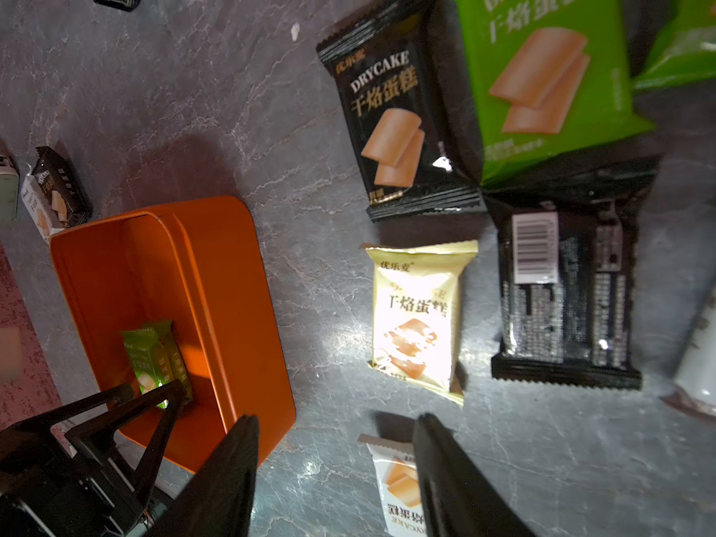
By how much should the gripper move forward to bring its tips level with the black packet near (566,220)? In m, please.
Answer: Something like 0.047m.
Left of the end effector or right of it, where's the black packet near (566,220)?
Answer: Right!
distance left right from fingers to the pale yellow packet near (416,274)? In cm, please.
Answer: I'd say 4.0cm right.
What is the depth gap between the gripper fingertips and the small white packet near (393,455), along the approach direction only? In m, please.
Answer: Roughly 0.054m ahead of the tips.
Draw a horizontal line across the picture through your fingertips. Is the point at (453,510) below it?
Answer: Yes.
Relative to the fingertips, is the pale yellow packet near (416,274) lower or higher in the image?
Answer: In the image, the pale yellow packet near (416,274) appears higher than the fingertips.
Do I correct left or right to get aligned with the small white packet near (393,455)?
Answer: Right, judging by the image.
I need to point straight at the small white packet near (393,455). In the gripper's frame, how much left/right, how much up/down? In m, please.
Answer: It's 0.036m right and 0.094m down in the gripper's frame.
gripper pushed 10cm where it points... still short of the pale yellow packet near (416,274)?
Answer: No.
